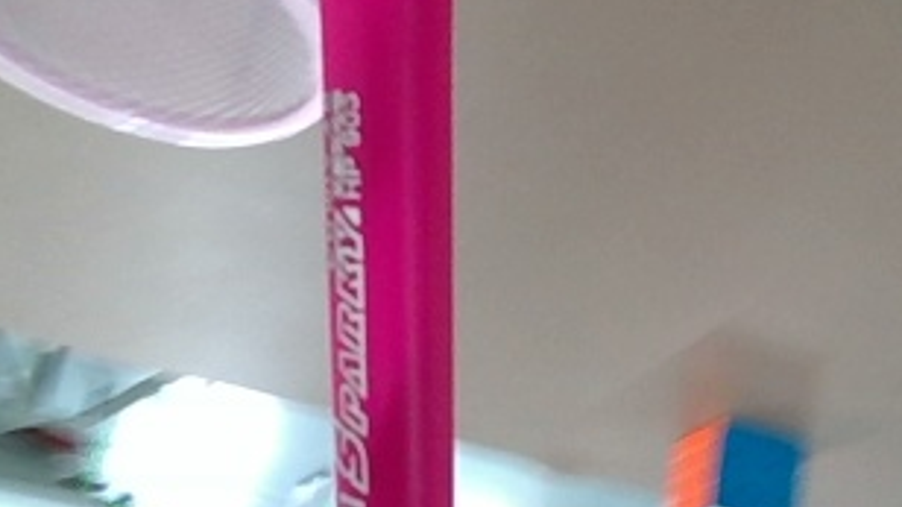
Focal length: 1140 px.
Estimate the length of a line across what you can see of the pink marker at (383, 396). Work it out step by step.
Physical span ≈ 1.4 cm
Opposite edges: (331, 397), (451, 396)
Span in the image = sqrt((451 - 331)^2 + (397 - 396)^2) = 120 px
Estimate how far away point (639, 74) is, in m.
0.37
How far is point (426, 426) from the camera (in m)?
0.13
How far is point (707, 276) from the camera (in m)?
0.50
